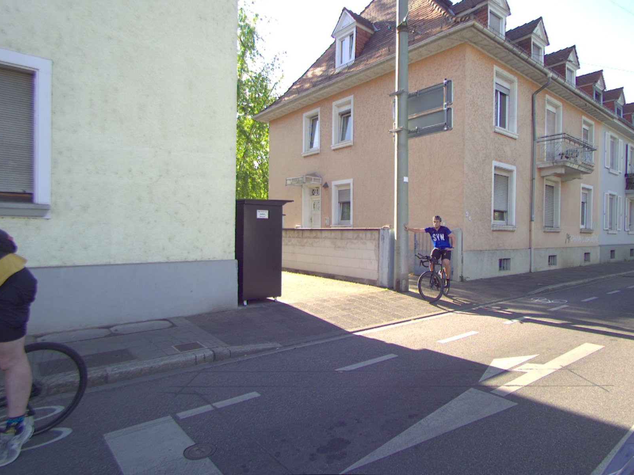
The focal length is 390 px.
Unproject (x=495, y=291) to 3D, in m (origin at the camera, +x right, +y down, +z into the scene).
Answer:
(4.69, 1.37, 10.16)

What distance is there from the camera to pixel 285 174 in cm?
1983

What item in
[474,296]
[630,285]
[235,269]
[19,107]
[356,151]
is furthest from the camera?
[356,151]

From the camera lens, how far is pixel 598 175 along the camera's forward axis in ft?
63.0

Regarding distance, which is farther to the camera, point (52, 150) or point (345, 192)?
point (345, 192)

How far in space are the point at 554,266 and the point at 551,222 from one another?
1808mm

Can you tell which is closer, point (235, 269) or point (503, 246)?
point (235, 269)

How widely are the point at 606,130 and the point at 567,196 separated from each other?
21.1ft

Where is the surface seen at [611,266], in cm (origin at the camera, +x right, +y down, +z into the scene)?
(1332, 126, 1724)

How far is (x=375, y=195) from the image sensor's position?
14.9 m

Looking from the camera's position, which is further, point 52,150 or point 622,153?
point 622,153

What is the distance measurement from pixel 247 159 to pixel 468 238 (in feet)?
76.0

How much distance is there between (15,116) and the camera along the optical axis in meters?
5.46

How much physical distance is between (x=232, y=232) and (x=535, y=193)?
12473 mm

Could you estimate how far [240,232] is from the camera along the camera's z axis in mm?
7641

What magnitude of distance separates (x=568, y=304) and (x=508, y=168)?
6.74m

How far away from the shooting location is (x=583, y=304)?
847 centimetres

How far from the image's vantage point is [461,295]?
9406 millimetres

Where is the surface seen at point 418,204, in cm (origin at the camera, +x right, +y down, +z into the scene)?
(347, -108, 1334)

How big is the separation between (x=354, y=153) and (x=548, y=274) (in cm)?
832

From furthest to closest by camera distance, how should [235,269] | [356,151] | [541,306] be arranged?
1. [356,151]
2. [541,306]
3. [235,269]

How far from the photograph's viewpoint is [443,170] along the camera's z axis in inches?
492

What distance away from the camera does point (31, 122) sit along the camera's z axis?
18.3ft
